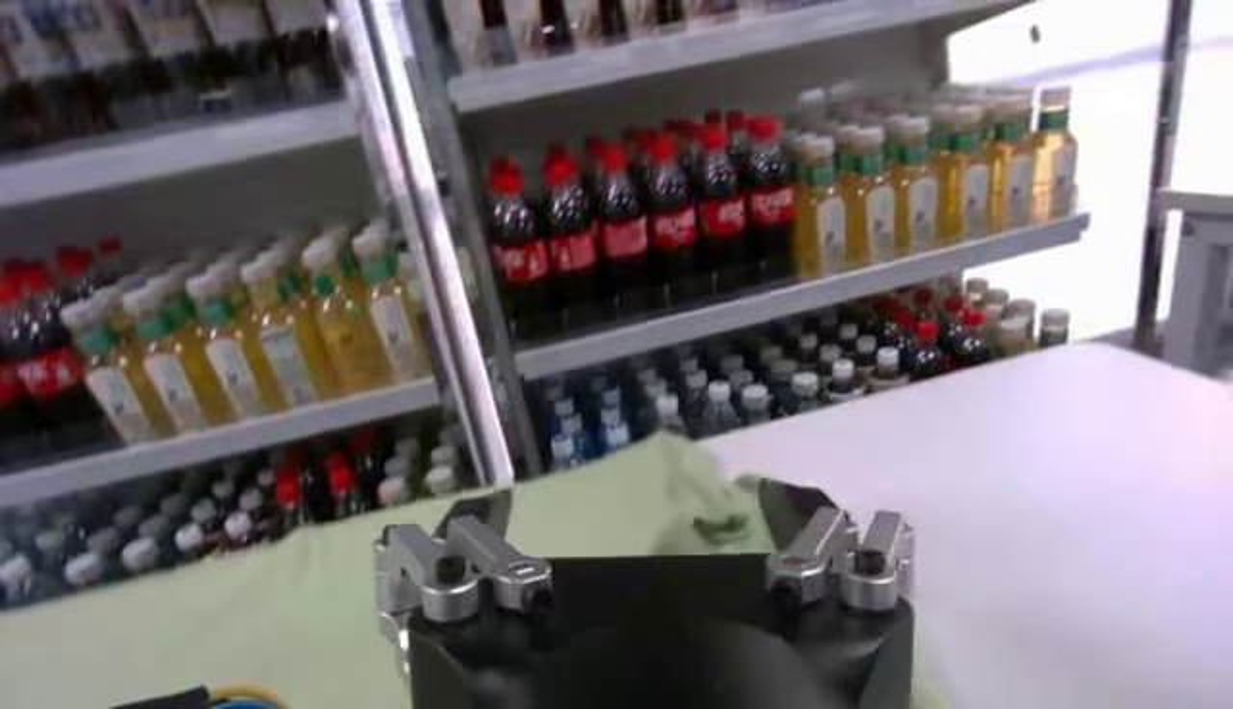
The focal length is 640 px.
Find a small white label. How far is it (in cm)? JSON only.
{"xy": [164, 370], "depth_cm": 80.9}
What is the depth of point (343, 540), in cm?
40.3
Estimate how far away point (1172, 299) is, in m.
0.842
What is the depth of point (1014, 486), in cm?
33.2
